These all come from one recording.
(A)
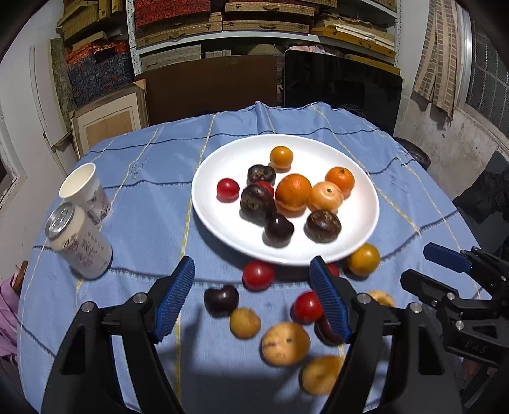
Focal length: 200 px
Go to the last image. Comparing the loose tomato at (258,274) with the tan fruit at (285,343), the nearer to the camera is the tan fruit.
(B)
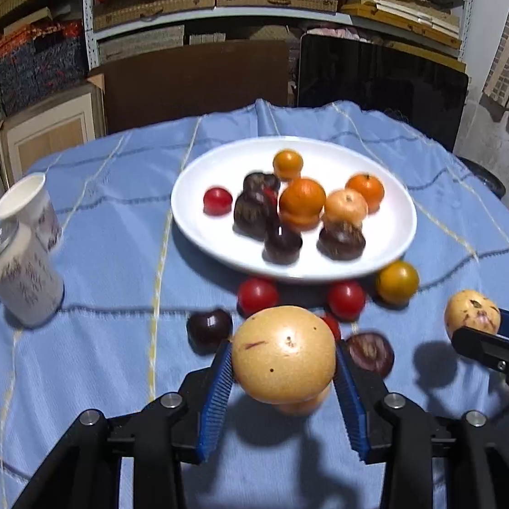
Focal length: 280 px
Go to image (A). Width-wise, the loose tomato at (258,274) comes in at 31 millimetres.
